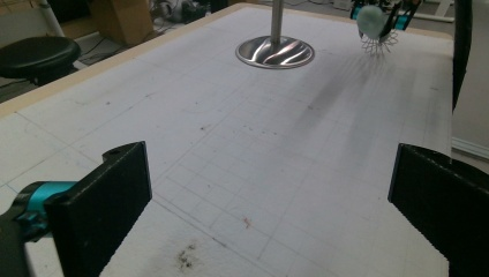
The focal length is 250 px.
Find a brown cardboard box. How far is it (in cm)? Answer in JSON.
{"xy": [121, 16], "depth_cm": 191.7}
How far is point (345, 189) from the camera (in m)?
0.239
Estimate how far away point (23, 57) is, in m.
0.982
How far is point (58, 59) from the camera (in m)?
0.998
